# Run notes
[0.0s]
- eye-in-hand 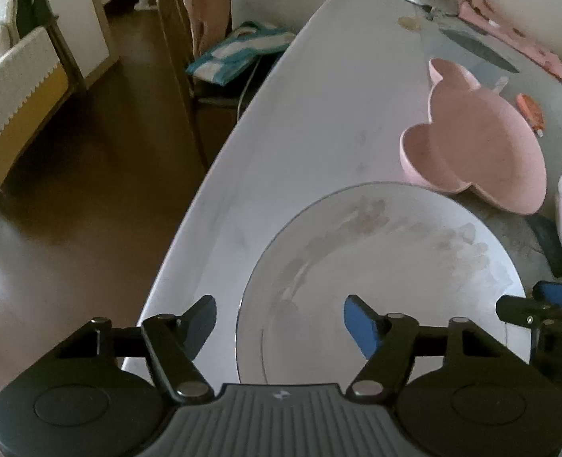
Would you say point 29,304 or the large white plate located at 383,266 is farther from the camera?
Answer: point 29,304
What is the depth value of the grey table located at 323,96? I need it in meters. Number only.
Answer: 0.290
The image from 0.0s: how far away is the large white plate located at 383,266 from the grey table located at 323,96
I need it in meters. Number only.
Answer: 0.188
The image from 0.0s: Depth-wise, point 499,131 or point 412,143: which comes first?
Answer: point 412,143
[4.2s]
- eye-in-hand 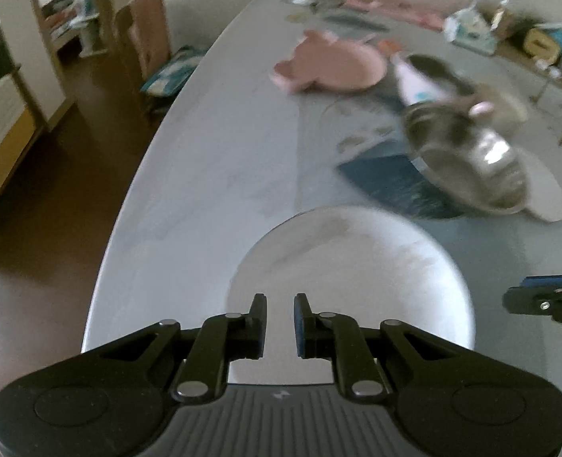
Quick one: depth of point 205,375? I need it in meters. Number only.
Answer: 0.064
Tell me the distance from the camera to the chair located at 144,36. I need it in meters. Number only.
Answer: 0.840
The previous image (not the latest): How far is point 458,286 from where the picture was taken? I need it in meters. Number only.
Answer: 0.199
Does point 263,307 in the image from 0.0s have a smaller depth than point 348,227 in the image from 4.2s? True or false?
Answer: True.
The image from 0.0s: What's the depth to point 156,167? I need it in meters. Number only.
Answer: 1.154
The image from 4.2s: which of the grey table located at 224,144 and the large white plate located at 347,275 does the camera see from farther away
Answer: grey table
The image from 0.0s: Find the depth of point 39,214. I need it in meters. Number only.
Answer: 1.027
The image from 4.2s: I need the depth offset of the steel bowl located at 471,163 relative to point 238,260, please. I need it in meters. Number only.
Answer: 0.092
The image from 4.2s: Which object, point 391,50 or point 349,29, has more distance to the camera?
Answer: point 349,29
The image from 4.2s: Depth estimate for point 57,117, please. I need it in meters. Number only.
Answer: 1.516
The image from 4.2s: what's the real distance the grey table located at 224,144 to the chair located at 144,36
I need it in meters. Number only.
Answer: 0.879
